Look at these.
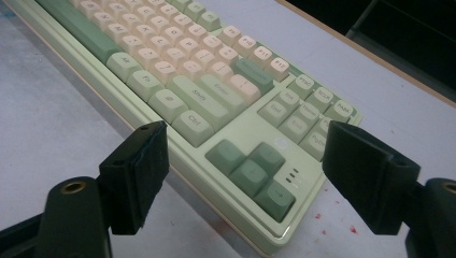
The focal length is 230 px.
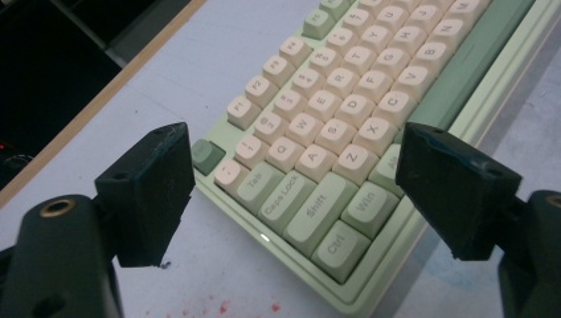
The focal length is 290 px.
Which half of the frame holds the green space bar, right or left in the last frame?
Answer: right
